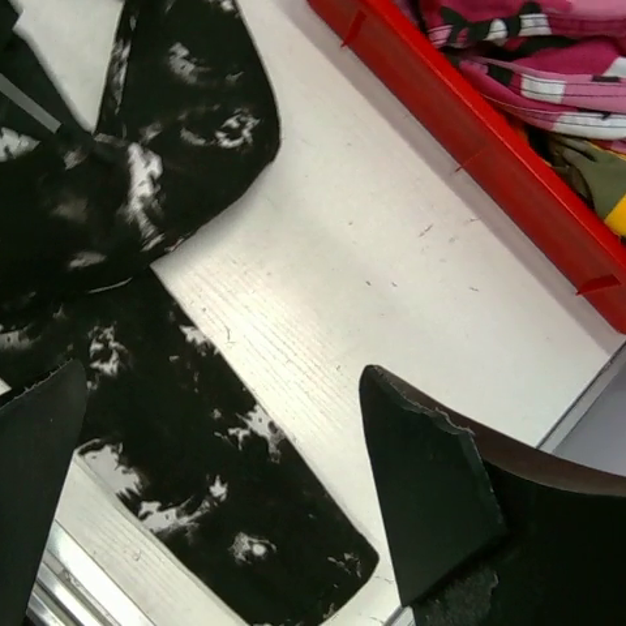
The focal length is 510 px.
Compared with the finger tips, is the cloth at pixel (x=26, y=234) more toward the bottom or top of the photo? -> top
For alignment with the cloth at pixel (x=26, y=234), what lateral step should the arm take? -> 0.161 m to the left
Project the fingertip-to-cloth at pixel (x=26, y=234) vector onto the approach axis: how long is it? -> 0.214 m
